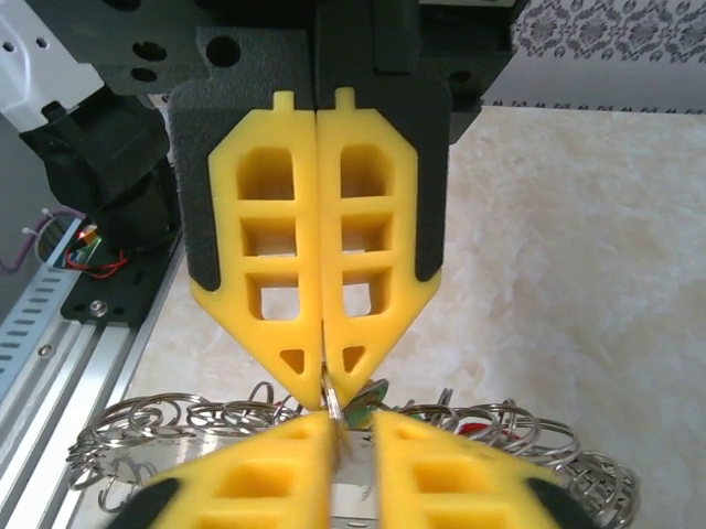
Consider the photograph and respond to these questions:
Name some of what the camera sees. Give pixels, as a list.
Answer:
- green tag (370,398)

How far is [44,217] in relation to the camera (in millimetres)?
427

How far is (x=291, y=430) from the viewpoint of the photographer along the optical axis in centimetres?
8.1

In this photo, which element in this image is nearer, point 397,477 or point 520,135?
point 397,477

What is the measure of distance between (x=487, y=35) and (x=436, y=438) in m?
0.094

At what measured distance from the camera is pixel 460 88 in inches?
4.66

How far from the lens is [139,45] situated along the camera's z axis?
3.60 inches

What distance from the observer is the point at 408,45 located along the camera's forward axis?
0.080 metres

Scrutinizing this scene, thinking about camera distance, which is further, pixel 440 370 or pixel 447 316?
pixel 447 316

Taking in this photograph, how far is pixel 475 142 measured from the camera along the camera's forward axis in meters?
0.507

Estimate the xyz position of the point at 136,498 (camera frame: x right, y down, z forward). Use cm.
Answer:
(-3.0, 3.2, 6.0)

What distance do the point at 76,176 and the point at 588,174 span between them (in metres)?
0.483

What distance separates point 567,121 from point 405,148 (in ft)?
1.765

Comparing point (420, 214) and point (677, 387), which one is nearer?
point (420, 214)

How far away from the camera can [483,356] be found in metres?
0.342

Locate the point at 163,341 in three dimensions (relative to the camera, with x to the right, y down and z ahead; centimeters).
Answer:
(-15.5, 5.9, 35.3)

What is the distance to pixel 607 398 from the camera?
320 millimetres

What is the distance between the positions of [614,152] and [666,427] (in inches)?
12.57
